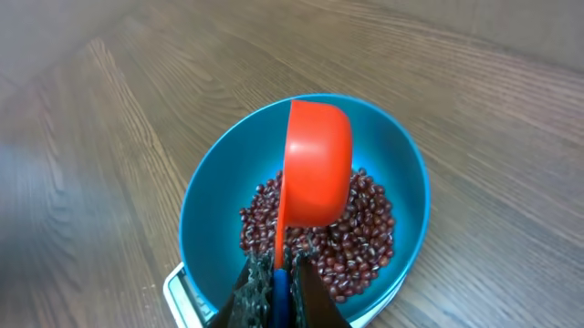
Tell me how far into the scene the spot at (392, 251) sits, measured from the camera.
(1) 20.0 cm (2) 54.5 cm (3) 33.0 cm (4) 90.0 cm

(1) 20.0 cm

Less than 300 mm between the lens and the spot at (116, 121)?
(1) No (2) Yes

(1) No

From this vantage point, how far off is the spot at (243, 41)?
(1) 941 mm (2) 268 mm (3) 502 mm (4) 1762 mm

(3) 502 mm

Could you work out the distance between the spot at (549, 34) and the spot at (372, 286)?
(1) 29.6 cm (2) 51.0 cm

(1) 29.6 cm

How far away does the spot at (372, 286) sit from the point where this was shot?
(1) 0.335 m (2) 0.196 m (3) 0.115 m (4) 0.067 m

(2) 0.196 m

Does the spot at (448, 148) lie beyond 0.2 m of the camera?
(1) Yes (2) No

(1) Yes

